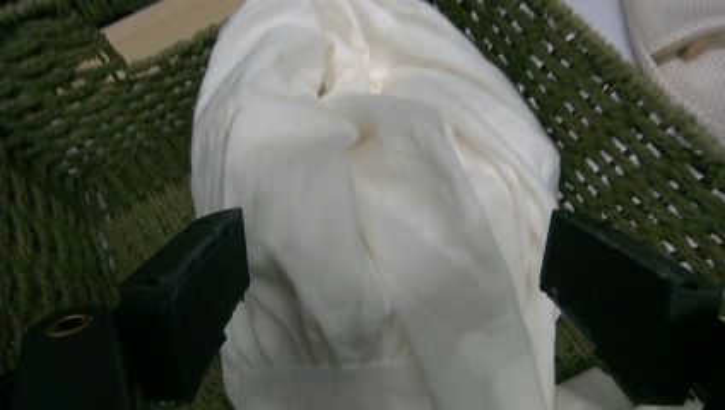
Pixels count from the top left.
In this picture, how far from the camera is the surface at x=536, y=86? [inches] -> The depth of the surface at x=536, y=86 is 6.9 inches.
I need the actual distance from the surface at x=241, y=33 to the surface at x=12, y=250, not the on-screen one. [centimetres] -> The direct distance between the surface at x=241, y=33 and the surface at x=12, y=250 works out to 15.0 centimetres.
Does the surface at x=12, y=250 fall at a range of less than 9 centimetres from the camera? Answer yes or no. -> No
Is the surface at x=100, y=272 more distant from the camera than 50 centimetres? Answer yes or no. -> No
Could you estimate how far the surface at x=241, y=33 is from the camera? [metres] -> In camera coordinates, the surface at x=241, y=33 has a depth of 0.155 metres.
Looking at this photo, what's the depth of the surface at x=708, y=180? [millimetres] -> The surface at x=708, y=180 appears at a camera distance of 129 millimetres.
